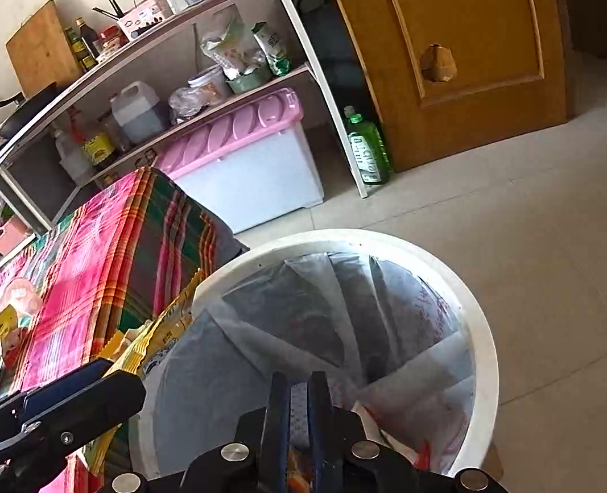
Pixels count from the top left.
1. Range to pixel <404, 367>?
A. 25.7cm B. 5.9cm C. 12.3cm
A
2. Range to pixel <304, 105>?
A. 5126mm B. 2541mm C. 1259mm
C
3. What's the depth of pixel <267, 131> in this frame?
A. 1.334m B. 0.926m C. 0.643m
B
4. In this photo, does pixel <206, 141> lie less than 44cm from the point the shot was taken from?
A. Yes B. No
B
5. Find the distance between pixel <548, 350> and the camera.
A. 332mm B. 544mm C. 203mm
B
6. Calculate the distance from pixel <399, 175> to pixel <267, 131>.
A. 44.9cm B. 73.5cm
A
